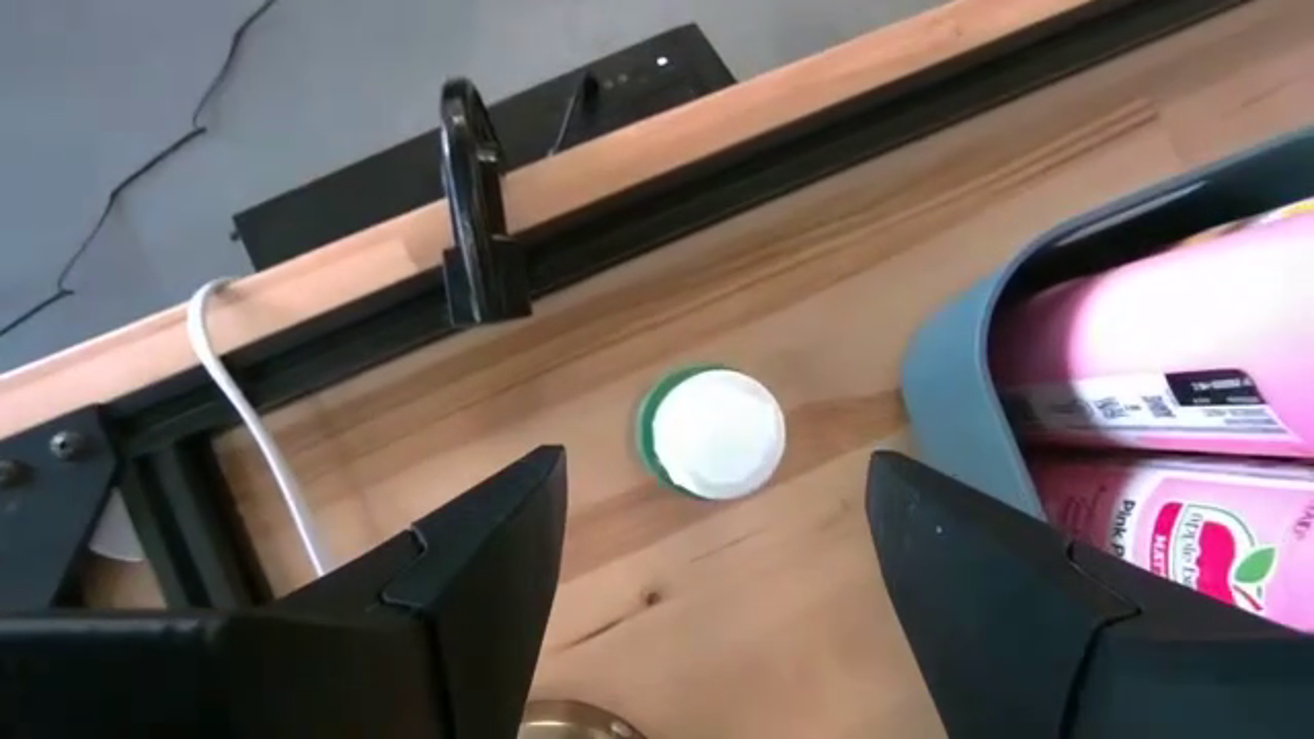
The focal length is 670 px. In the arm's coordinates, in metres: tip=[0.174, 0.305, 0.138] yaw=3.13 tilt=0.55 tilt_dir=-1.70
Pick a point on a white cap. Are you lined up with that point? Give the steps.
White cap: at (711, 430)
Spot straight below the gripper: (701, 493)
Offset right in the picture ≈ 0.001 m
Offset up in the picture ≈ 0.013 m
Picture right, in the arm's axes = (cos(yaw), sin(yaw)) = (cos(3.13), sin(3.13)) = (-1.000, 0.012)
Picture up, in the arm's axes = (-sin(yaw), cos(yaw)) = (-0.012, -1.000)
Move = offset right × picture right + offset up × picture up = 0.001 × (-1.000, 0.012) + 0.013 × (-0.012, -1.000) = (-0.001, -0.013) m
New position = tip + move = (0.174, 0.305) + (-0.001, -0.013) = (0.173, 0.292) m
Distance to move = √((-0.001)² + (-0.013)²) = 0.013 m
Lined up (within 0.02 m)? 0.013 < 0.02, so yes
